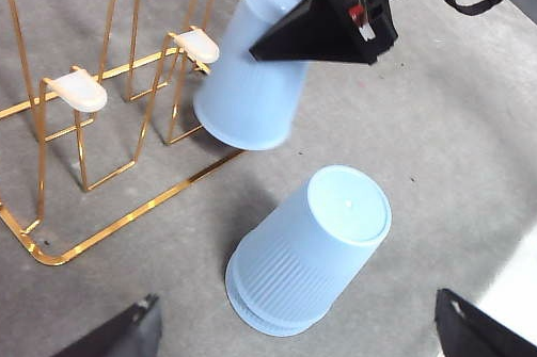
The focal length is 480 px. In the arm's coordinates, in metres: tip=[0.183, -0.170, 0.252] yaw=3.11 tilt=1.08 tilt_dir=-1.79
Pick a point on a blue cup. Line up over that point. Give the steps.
Blue cup: pixel (295, 263)
Where the gripper would land: below the picture
Gap right in the picture ≈ 0.044 m
Gap up in the picture ≈ 0.101 m
Picture right, in the arm's axes = (cos(yaw), sin(yaw)) = (cos(3.11), sin(3.11)) = (-1.000, 0.032)
Picture up, in the arm's axes = (-sin(yaw), cos(yaw)) = (-0.032, -1.000)
Move = gap right × picture right + gap up × picture up = 0.044 × (-1.000, 0.032) + 0.101 × (-0.032, -1.000) = (-0.047, -0.100) m
Target = tip + move = (0.183, -0.170) + (-0.047, -0.100) = (0.136, -0.270) m
Length of the move = √((-0.047)² + (-0.100)²) = 0.110 m
Lined up to begin with (within 0.02 m)? 0.110 ≥ 0.02, so no
